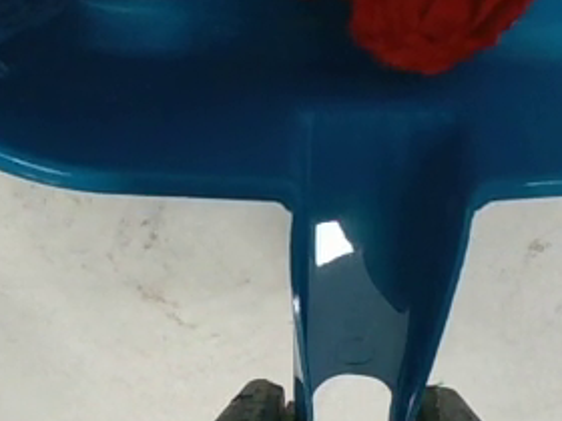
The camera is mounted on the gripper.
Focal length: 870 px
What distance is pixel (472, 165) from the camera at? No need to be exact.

10 centimeters

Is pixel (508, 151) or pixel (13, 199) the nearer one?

Pixel (508, 151)

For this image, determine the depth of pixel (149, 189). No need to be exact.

10 centimeters

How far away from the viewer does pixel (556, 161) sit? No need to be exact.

10 centimeters

